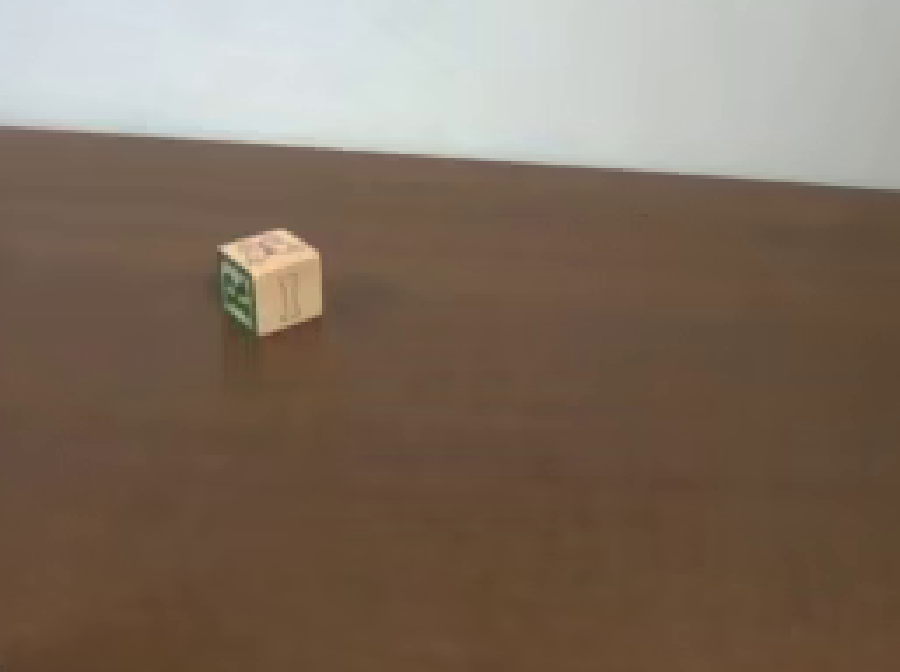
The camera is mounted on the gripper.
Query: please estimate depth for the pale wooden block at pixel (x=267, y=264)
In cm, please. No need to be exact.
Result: 45cm
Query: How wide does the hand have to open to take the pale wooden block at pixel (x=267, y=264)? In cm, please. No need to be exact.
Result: 4cm
